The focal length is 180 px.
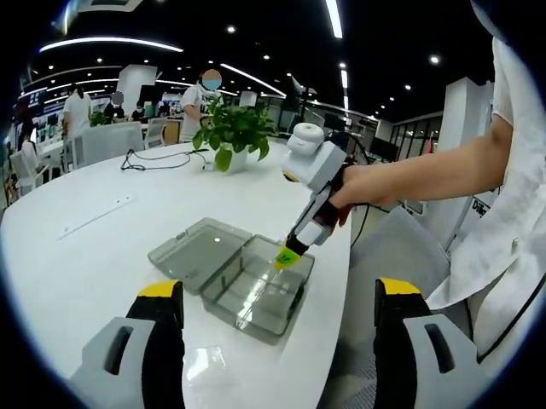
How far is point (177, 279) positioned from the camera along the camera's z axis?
207 mm

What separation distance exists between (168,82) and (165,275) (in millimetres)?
6264

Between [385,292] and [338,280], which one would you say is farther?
[338,280]

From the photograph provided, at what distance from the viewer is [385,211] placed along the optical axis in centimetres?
272.7

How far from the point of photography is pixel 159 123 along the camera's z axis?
86.03 inches

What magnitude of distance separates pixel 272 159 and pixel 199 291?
0.987 m

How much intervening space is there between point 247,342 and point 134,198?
1.576 ft

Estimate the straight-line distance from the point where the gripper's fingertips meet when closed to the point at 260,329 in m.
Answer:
0.095

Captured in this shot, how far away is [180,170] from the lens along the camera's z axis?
65.3 centimetres

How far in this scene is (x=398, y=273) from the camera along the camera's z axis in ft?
0.771

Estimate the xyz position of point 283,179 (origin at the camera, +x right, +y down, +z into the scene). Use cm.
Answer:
(2.9, -10.5, 77.8)

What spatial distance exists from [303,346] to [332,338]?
4.6cm

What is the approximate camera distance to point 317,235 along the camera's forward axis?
20.7 centimetres

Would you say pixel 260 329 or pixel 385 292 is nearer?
pixel 385 292

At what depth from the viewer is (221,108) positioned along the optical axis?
62.8cm

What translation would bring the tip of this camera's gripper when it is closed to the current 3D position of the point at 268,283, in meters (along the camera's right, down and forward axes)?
(-0.018, 0.073, 0.161)

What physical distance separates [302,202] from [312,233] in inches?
15.57

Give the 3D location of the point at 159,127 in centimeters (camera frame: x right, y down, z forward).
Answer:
(-187.4, -121.3, 222.5)

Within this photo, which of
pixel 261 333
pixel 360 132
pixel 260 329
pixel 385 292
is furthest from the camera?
pixel 360 132

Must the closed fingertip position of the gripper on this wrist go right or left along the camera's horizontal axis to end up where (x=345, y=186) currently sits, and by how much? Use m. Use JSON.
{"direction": "right", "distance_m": 0.078}

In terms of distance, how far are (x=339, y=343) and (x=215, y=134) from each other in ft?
2.347

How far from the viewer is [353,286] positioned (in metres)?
0.310

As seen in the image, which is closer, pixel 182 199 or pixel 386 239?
pixel 386 239

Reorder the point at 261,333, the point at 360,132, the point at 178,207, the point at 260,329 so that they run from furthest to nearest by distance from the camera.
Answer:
the point at 360,132 > the point at 178,207 > the point at 261,333 > the point at 260,329

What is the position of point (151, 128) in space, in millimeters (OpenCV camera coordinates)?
(-1868, -1123, 2025)

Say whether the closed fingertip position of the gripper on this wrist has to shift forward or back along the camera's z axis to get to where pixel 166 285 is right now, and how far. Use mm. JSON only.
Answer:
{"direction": "back", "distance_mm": 34}

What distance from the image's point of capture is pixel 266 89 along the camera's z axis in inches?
194.63
